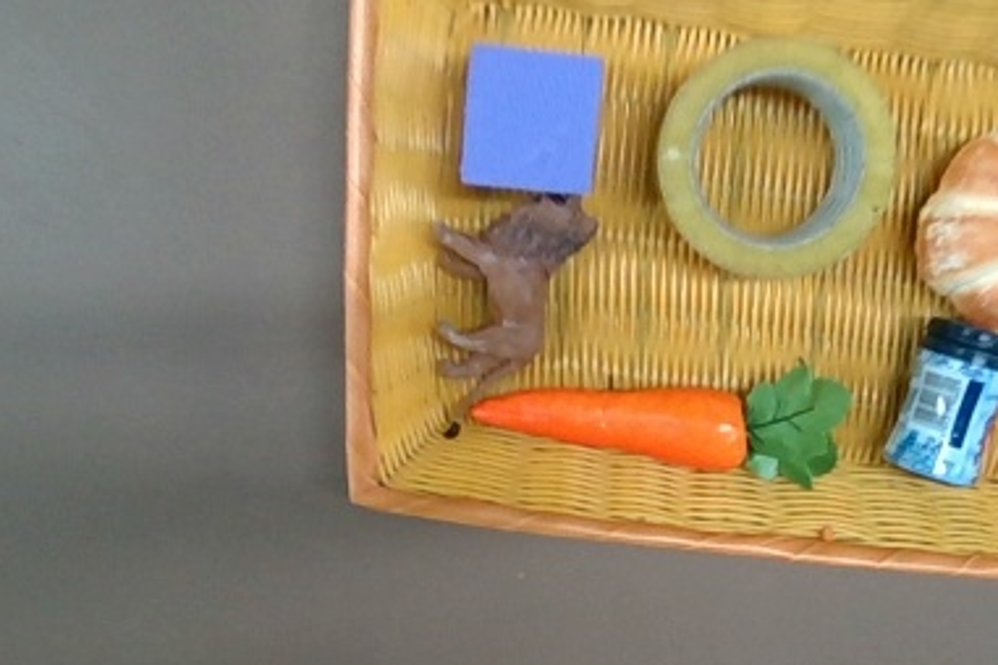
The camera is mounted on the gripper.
Prompt: Any idea how wide the tape is?
[1] 7.3 cm
[2] 10.9 cm
Response: 2

Prompt: From where this photo was taken, how far away is the yellow basket?
[1] 11.5 cm
[2] 23.6 cm
[3] 48.4 cm
Response: 3

